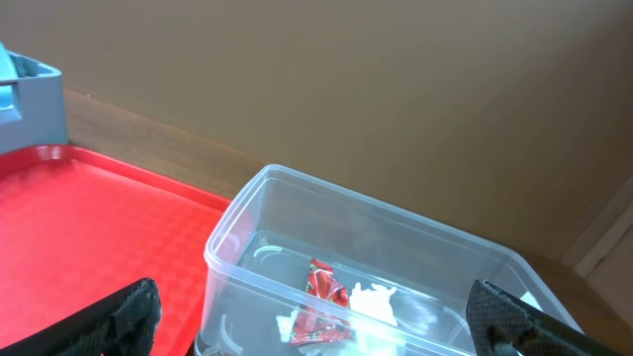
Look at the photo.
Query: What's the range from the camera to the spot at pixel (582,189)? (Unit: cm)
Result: Approximately 56.0 cm.
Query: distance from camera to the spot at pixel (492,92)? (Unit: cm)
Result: Somewhere near 52.6 cm.
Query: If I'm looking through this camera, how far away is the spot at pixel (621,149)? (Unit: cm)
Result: 52.8 cm from the camera.
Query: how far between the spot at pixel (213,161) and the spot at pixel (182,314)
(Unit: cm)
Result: Looks like 31.2 cm.
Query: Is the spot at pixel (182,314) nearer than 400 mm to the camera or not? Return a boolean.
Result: True
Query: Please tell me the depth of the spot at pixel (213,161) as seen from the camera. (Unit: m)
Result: It's roughly 0.545 m from the lens.
